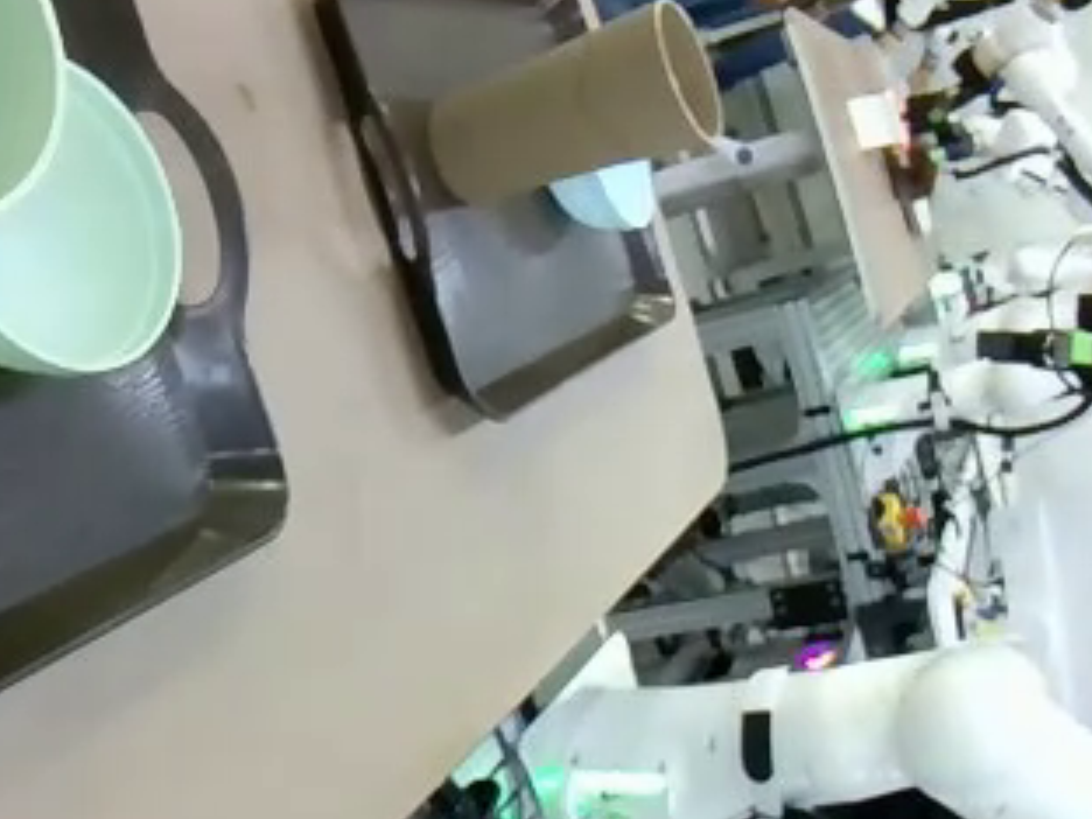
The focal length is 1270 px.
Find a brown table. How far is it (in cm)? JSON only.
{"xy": [330, 687], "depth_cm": 57.8}
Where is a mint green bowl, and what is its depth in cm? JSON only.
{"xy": [68, 246], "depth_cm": 43.5}
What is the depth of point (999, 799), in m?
0.87
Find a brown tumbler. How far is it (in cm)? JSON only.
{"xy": [561, 110], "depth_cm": 67.8}
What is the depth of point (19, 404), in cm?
44.3
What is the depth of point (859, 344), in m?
2.37
